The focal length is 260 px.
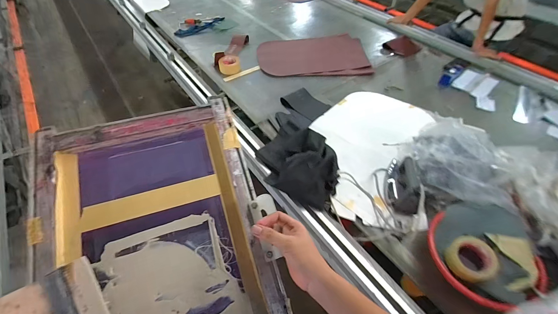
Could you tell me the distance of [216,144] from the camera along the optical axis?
1.927ft

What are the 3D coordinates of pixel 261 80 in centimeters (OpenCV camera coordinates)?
(-8.9, -38.9, 132.5)

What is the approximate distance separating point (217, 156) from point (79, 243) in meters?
0.300

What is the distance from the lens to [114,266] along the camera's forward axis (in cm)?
47.3

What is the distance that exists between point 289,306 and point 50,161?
1.734 feet

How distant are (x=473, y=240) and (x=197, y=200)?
27.63 inches

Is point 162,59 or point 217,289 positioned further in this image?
point 162,59

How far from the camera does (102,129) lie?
0.550 m

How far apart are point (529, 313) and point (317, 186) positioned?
1.788ft

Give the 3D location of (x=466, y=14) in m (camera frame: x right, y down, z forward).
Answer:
(1.024, -0.780, 1.433)

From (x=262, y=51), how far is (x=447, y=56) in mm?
988

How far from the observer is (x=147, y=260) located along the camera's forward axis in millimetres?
485

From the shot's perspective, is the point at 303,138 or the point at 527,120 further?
the point at 527,120

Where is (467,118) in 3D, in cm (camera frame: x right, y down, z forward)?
(93.0, -18.9, 129.2)

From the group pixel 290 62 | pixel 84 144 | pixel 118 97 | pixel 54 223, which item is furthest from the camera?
pixel 118 97

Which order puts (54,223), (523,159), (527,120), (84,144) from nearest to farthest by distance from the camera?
(54,223) → (84,144) → (523,159) → (527,120)

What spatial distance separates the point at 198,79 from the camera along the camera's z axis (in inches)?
50.07

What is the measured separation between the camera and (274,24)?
5.546ft

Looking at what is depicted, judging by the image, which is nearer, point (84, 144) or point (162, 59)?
point (84, 144)

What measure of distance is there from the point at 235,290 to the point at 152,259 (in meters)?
0.165

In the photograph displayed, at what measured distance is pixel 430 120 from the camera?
1.029 meters

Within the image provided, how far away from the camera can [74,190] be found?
0.517 meters

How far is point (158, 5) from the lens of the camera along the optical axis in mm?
1834
